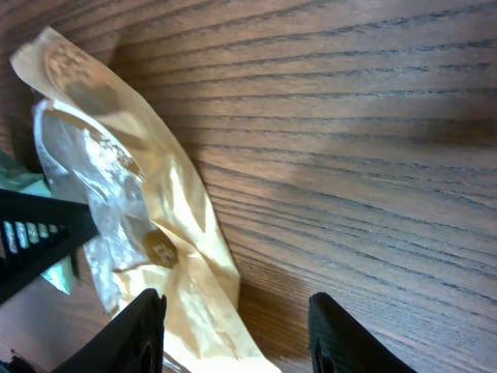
Input: Check whether the green packet lies right of the TCP. Format: JSON
Output: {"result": false}
Input: Please report the distance between the fingertips and the bag at pixel 117,165. (Unit: inches) A rough figure will do. Format: JSON
Output: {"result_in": 4}
Input: how far forward along the gripper's axis is the green packet relative to the finger tips
(Unit: inches) A rough figure will do. Format: JSON
Output: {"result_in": 5}
